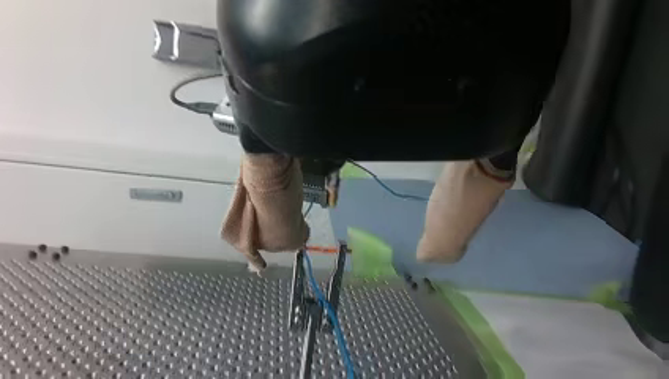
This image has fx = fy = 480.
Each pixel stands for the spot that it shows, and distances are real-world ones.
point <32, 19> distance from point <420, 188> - 105.6 centimetres
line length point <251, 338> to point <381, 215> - 56.4 centimetres
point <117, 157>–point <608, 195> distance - 118.8 centimetres
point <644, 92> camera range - 105.4 centimetres
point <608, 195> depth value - 113.2 centimetres
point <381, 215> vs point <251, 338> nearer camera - Point <251, 338>
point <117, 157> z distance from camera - 119.5 centimetres
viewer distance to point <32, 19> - 118.5 centimetres
